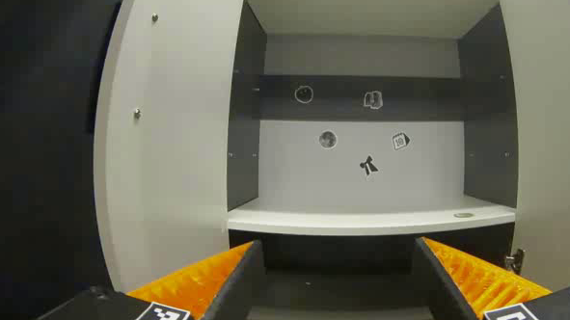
What depth does the camera see the shoe cabinet located at (366, 47) at? Answer: approx. 66.5 cm
Of the spot at pixel (502, 76) and the spot at pixel (526, 35), which lies nearer to the camera? Answer: the spot at pixel (526, 35)
Is it the case that the spot at pixel (155, 151) is closer to the camera than the spot at pixel (314, 265)? Answer: yes
the spot at pixel (397, 226) or the spot at pixel (339, 283) nearer to camera Answer: the spot at pixel (397, 226)
Estimate the camera's range to the spot at pixel (532, 230). Answer: approx. 36.1 cm
